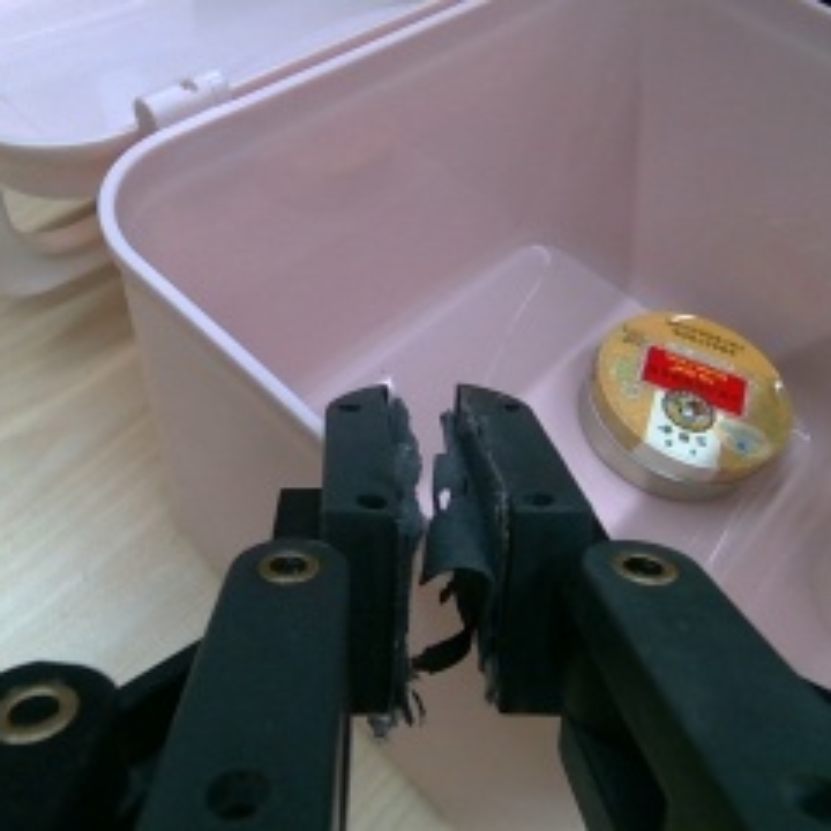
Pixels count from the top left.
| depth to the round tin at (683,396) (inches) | 10.3 |
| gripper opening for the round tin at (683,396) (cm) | 6.7 |
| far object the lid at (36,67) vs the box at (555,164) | box |
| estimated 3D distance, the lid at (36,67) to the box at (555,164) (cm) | 18.7 |
